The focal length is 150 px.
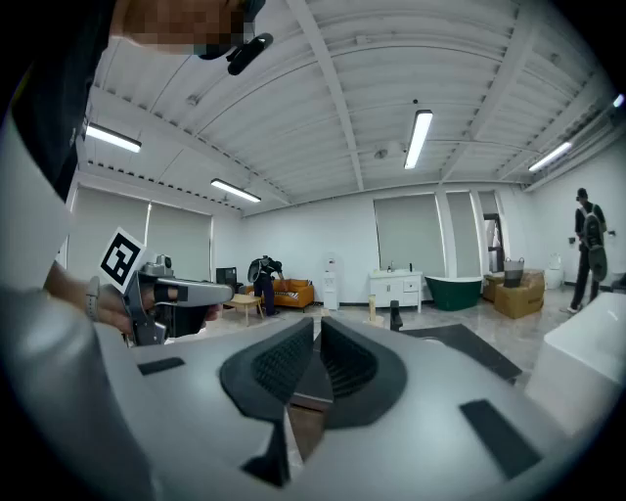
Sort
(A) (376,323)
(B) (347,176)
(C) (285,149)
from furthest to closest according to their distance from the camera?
(B) (347,176) → (C) (285,149) → (A) (376,323)

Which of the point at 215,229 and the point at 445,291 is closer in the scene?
the point at 445,291

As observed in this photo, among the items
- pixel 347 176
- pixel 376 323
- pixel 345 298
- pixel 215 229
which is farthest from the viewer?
pixel 215 229

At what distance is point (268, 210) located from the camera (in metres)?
4.346

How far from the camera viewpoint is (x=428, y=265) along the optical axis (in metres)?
2.858

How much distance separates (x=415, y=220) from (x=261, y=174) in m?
3.501

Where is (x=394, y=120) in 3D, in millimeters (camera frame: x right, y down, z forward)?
(1003, -1671, 1462)

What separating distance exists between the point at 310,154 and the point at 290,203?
176.5 cm

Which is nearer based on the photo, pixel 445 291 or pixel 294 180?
pixel 445 291

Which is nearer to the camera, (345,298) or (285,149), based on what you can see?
(285,149)

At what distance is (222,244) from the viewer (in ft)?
13.241

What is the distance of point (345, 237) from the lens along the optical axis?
11.453 ft

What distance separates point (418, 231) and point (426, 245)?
1.220 feet

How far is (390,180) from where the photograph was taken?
296.9cm

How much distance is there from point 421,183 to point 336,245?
7.929 feet

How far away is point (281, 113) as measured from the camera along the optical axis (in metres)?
1.368

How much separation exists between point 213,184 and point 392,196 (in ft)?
12.237

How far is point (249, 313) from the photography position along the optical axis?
294.1cm

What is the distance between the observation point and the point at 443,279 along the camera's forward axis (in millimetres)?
2492

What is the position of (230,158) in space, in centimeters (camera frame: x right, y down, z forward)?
(-148.6, -150.1, 204.3)

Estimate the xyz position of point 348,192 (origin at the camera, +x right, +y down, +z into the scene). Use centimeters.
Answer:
(70.7, -129.6, 332.5)

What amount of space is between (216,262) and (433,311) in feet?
18.023

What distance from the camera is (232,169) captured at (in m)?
2.138
